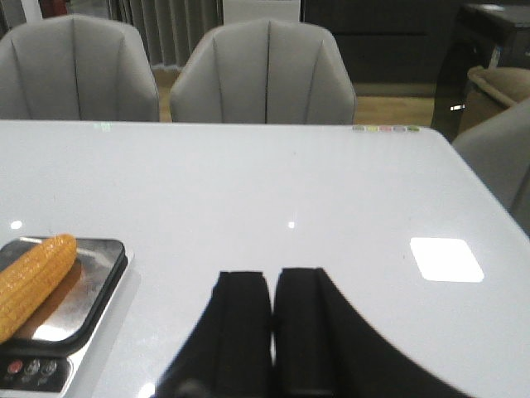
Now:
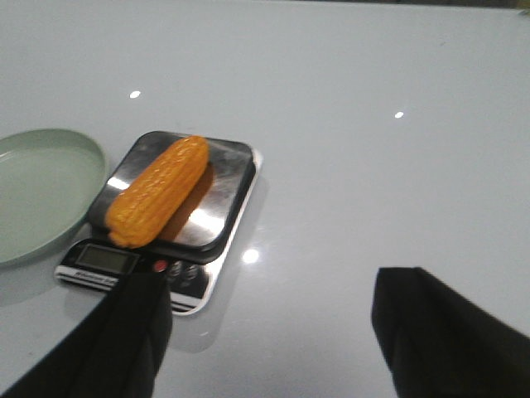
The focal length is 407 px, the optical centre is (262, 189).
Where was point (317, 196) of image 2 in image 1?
[187, 283]
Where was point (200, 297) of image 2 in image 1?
[59, 390]
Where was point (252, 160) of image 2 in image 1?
[123, 253]
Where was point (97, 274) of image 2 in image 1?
out of view
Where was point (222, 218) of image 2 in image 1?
[87, 309]
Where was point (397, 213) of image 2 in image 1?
hidden
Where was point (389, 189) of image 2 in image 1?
[252, 270]
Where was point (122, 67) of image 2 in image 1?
out of view
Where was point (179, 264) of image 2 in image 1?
[36, 361]
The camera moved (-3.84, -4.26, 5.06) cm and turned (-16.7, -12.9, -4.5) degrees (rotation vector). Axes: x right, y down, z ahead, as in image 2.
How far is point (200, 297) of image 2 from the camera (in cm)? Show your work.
Match in image 1: (59, 390)
Lens distortion: small
Corrected for the turn = (59, 390) rotated by (16.7, 12.9, 4.5) degrees = (167, 238)
Shift in y = 238 − 297 = -59 px
Pixels from centre = 238 − 189 = 49 px
Depth = (focal length × move down − pixels from centre × move ahead) ÷ shift = (407 × (-4.26) − 49 × 5.06) ÷ (-59) = (-1733.82 − 247.94) ÷ (-59) = -1981.76 ÷ (-59) = 33.6 cm
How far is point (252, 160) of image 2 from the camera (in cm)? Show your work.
Match in image 1: (123, 253)
Lens distortion: small
Corrected for the turn = (123, 253) rotated by (16.7, 12.9, 4.5) degrees = (220, 126)
Shift in y = 126 − 160 = -34 px
Pixels from centre = 126 − 189 = -63 px
Depth = (focal length × move down − pixels from centre × move ahead) ÷ shift = (407 × (-4.26) − (-63) × 5.06) ÷ (-34) = (-1733.82 − (-318.78)) ÷ (-34) = -1415.04 ÷ (-34) = 41.6 cm
